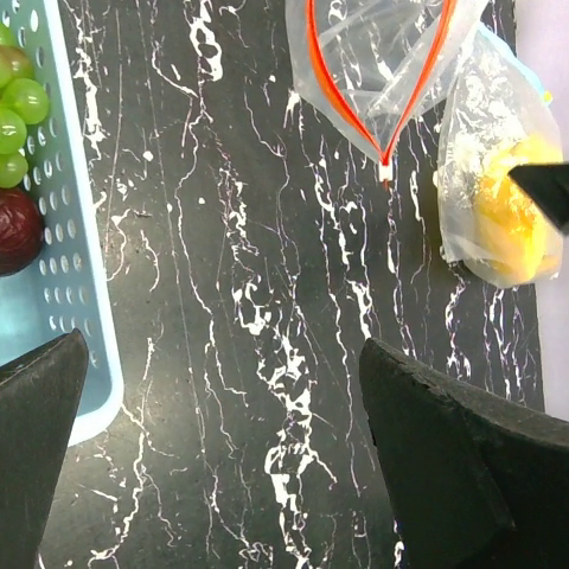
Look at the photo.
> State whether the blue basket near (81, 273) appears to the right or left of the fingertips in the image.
Left.
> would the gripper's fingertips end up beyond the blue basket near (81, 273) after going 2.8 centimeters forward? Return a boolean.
False
